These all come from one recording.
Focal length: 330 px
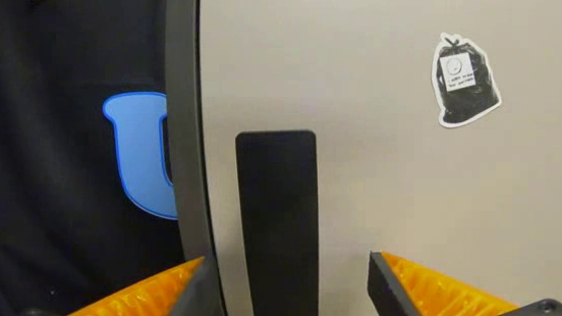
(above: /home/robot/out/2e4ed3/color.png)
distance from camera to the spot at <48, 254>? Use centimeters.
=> Around 65.7 centimeters.
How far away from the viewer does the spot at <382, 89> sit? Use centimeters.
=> I'd estimate 16.5 centimeters.
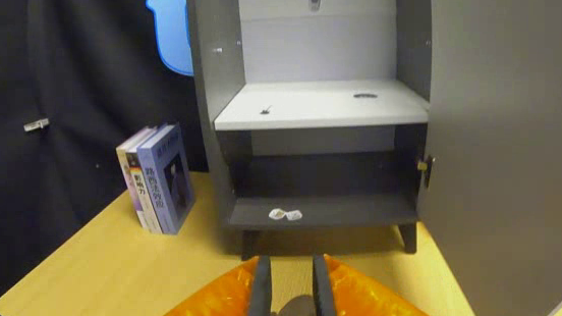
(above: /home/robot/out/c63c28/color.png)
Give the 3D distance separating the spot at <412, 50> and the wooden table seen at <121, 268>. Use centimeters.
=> Straight line: 74.8 centimeters.
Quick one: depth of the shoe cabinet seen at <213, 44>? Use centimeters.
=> Estimated at 47.8 centimeters.
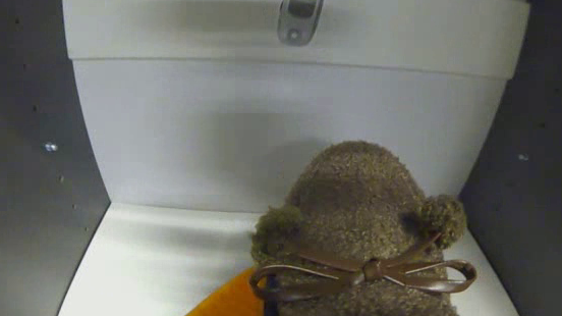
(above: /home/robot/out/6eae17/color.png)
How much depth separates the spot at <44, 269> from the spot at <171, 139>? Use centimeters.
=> Depth difference is 7.6 centimeters.
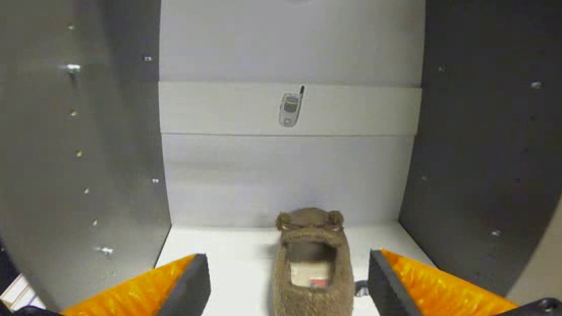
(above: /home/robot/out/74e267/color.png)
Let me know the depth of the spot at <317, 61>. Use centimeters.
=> Somewhere near 39.0 centimeters.
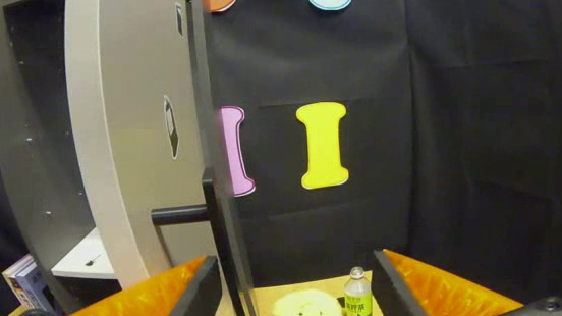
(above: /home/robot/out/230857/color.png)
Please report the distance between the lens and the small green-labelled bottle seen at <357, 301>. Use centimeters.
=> About 67.4 centimeters from the camera.
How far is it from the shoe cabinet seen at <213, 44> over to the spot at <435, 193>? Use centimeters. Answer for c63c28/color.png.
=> 41.3 centimeters or so.
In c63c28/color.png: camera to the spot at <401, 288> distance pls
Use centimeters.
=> Roughly 49.3 centimeters.
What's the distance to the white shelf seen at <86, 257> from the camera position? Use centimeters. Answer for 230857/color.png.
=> Depth: 55.6 centimeters.
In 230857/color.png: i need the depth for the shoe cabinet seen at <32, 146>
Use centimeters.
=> About 52.4 centimeters.
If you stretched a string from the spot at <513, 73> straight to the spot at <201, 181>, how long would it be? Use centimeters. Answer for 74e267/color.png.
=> About 39.2 centimeters.
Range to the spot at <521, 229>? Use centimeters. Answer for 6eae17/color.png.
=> The spot at <521, 229> sits about 20.5 centimeters away.
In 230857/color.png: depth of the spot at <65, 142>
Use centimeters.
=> About 67.3 centimeters.
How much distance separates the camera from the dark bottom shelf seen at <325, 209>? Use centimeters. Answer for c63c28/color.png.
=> I'd say 55.4 centimeters.
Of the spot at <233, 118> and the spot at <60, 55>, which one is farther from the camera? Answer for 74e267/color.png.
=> The spot at <233, 118> is the more distant one.
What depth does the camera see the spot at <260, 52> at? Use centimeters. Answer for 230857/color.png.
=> 98.6 centimeters, roughly.
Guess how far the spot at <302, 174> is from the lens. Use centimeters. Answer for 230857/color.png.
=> Depth: 108.2 centimeters.
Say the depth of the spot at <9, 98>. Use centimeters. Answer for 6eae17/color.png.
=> Around 14.0 centimeters.
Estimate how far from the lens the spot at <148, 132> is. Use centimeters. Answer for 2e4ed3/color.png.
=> 64.1 centimeters.
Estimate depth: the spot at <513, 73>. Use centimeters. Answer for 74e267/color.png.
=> The spot at <513, 73> sits about 23.8 centimeters away.
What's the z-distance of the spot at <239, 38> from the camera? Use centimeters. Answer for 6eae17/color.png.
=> 19.9 centimeters or so.
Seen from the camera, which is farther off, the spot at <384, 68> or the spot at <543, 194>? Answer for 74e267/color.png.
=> The spot at <384, 68> is further away.
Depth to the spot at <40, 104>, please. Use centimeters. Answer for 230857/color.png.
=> 56.1 centimeters.
